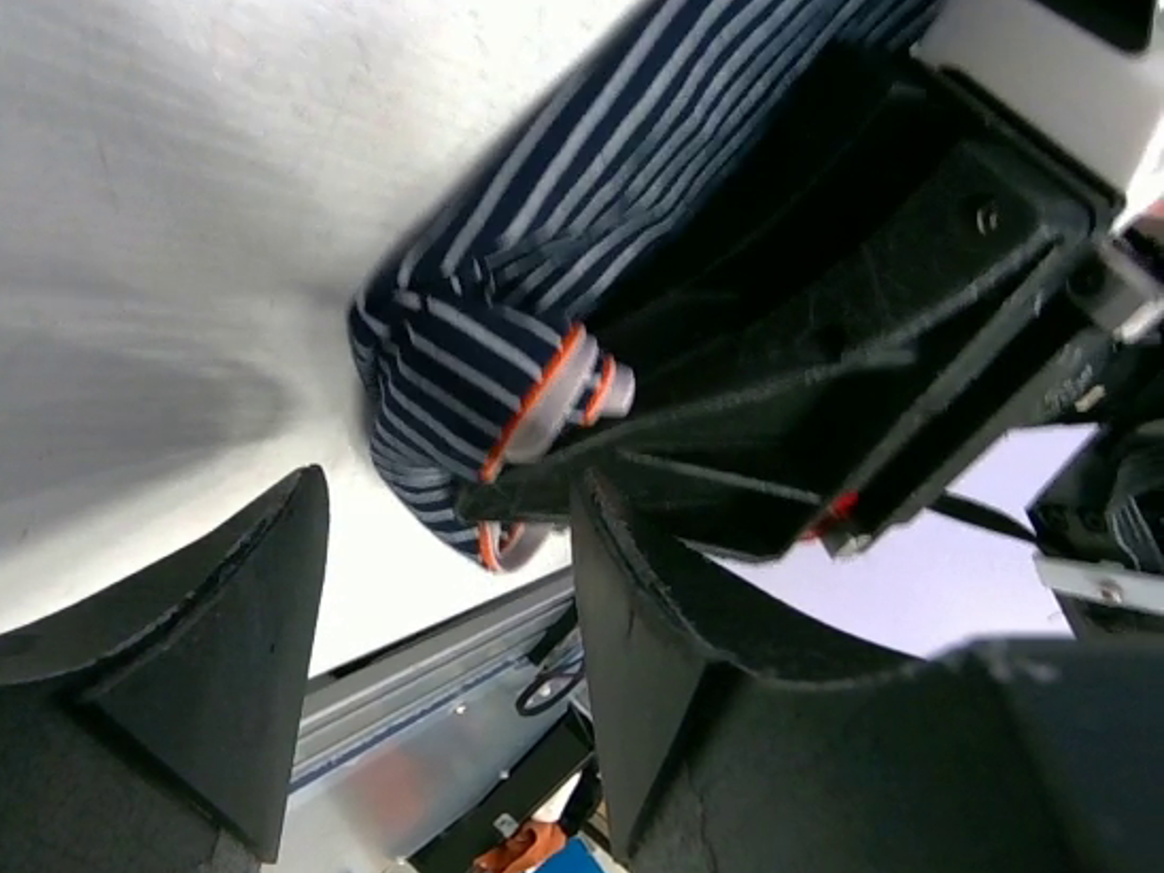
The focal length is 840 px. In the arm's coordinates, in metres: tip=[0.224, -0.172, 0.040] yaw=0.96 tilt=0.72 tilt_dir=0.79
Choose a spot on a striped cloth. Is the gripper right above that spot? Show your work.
Striped cloth: pixel (468, 326)
Spot straight below the gripper: (372, 397)
Error right in the picture ≈ 0.017 m
Error up in the picture ≈ 0.016 m
Picture right, in the arm's axes = (cos(yaw), sin(yaw)) = (cos(0.96), sin(0.96)) = (0.574, 0.819)
Picture up, in the arm's axes = (-sin(yaw), cos(yaw)) = (-0.819, 0.574)
Move = error right * picture right + error up * picture up = 0.017 * (0.574, 0.819) + 0.016 * (-0.819, 0.574) = (-0.003, 0.023) m
Target = tip + move = (0.224, -0.172) + (-0.003, 0.023) = (0.221, -0.149) m
Distance to move = sqrt((-0.003)^2 + 0.023^2) = 0.023 m
Lined up (within 0.02 m)? 0.023 >= 0.02, so no
